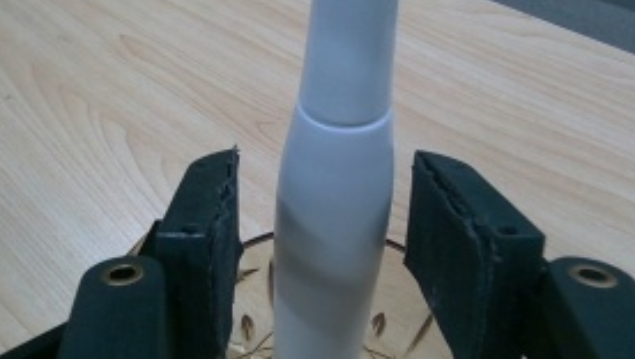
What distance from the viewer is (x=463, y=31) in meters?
0.336

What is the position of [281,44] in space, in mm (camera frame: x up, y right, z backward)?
(88, -24, -322)

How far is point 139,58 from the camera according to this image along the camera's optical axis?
0.311 m

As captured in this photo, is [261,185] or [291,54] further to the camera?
[291,54]

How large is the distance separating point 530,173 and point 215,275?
0.765ft

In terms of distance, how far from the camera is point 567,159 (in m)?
0.276

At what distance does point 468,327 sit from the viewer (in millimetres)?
78

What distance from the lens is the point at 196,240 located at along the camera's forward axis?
71 mm

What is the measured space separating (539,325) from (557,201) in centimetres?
20.8

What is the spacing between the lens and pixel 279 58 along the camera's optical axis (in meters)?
0.314

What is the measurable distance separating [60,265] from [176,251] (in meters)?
0.188

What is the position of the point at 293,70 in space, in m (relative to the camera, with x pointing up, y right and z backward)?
(0.068, -0.015, -0.309)

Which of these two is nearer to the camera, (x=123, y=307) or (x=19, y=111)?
(x=123, y=307)

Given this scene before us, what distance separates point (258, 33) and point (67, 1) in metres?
0.148

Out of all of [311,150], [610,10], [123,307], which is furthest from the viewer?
[610,10]

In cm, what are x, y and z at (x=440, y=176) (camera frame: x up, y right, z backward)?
(0.1, 2.2, -9.1)

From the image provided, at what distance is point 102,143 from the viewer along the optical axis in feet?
0.885

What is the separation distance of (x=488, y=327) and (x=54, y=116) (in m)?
0.279

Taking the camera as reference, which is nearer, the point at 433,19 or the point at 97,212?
the point at 97,212

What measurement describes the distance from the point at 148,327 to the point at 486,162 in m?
0.242

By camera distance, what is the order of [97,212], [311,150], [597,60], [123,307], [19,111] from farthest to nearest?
[597,60] → [19,111] → [97,212] → [311,150] → [123,307]

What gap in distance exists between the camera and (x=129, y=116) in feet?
0.927

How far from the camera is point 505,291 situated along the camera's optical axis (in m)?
0.073
